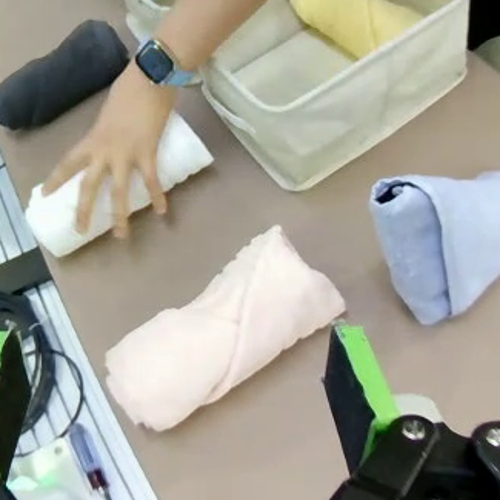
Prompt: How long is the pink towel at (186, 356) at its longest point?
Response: about 206 millimeters

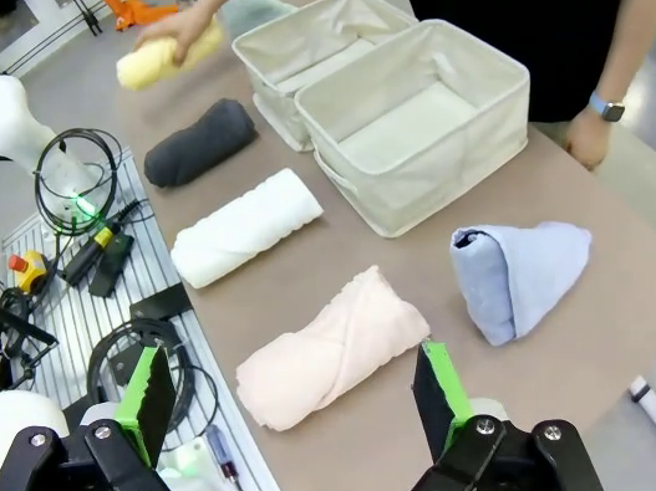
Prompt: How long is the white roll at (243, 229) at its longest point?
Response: about 216 millimeters

